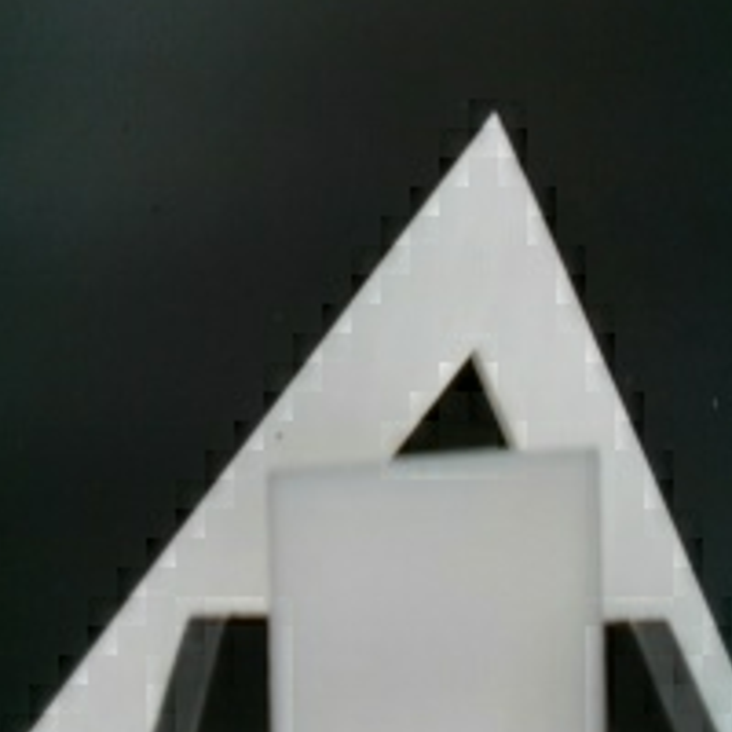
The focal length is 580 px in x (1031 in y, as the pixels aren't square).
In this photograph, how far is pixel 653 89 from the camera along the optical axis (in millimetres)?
144

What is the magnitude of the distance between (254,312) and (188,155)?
0.096 feet

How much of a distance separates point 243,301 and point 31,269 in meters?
0.058

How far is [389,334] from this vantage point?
0.121 metres

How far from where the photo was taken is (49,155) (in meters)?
0.158

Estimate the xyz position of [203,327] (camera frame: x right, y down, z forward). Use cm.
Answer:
(-4.3, -0.6, 15.5)

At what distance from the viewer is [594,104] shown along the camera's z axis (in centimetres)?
14.6

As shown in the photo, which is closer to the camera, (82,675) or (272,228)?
(82,675)

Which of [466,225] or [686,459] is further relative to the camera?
[686,459]

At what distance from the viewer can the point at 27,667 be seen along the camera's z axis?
0.161 meters

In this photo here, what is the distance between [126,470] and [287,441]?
0.059 metres

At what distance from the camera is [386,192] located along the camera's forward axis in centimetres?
15.0

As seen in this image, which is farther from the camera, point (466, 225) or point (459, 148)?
point (459, 148)

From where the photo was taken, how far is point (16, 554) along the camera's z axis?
16.1cm

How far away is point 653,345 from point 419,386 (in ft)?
0.220

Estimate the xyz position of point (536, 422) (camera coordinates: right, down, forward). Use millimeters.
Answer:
(35, 7, 119)

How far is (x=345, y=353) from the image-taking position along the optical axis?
0.122 metres

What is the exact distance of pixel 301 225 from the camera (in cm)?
15.2

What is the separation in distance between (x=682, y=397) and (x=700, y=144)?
36 millimetres

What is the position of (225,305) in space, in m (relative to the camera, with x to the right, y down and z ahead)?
(-0.037, -0.009, 0.155)

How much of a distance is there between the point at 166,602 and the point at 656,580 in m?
0.103
